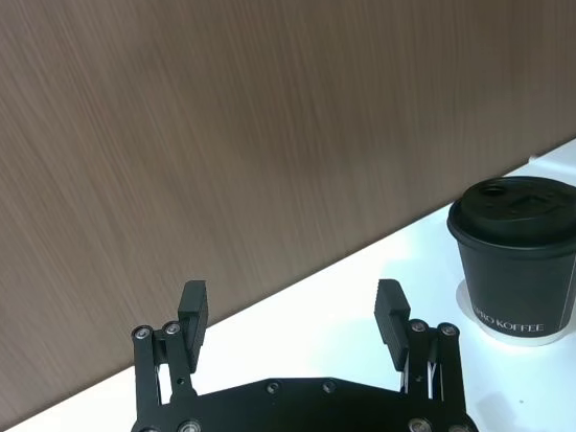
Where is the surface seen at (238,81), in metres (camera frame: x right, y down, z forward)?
(-0.043, -0.117, 0.353)

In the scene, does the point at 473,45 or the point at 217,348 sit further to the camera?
the point at 473,45

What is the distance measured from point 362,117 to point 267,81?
0.112 meters

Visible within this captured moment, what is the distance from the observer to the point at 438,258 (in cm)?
42.4

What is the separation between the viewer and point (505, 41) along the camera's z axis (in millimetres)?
477

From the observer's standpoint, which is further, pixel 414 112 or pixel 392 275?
pixel 414 112

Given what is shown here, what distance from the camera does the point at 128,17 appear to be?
0.301 metres

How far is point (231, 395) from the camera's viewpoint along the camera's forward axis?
12.6 centimetres

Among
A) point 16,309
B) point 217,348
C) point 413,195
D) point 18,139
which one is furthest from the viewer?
point 413,195

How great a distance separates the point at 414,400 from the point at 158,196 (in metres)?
0.284

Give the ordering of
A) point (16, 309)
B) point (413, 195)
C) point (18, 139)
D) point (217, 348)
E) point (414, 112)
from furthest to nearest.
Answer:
point (413, 195)
point (414, 112)
point (217, 348)
point (16, 309)
point (18, 139)

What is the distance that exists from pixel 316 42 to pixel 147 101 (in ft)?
0.529

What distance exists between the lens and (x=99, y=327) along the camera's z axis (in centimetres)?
36.7

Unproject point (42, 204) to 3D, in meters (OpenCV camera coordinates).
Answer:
(-0.192, -0.009, 0.315)

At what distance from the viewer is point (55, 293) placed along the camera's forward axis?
34.0cm

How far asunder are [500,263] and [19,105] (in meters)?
0.350

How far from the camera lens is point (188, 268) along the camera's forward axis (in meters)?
0.388

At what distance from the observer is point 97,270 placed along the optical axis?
350mm

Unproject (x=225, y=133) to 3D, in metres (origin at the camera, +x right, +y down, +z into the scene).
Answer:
(-0.056, -0.073, 0.363)

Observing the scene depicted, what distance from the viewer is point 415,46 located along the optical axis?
424mm

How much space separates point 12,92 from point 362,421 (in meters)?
0.310

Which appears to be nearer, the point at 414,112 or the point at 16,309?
the point at 16,309

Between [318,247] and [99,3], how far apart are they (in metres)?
0.299
